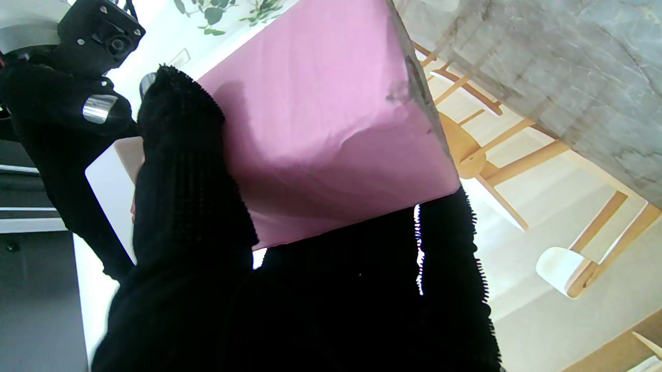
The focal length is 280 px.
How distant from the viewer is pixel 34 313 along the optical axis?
214.9cm

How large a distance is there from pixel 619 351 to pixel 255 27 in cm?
96.3

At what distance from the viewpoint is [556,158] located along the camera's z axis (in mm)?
373

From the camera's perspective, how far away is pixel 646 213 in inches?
12.31

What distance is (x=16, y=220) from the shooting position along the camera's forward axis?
223.4 cm

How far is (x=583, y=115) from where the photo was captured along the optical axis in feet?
0.938

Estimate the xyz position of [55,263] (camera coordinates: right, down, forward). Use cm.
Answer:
(-229.7, 63.3, 238.1)

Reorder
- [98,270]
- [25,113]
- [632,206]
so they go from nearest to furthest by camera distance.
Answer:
[25,113] → [632,206] → [98,270]

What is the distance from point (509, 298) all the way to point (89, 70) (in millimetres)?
462

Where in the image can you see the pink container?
[331,128]

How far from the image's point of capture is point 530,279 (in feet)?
1.079

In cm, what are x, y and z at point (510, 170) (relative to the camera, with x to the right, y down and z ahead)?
(25.9, -2.7, 38.9)

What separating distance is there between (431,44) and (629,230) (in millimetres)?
380

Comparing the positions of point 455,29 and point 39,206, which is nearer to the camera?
point 455,29

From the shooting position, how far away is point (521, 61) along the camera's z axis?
30.0cm

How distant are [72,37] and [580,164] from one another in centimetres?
53.1

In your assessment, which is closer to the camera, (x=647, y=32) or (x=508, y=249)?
(x=647, y=32)

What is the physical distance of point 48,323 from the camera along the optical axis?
2.184 metres
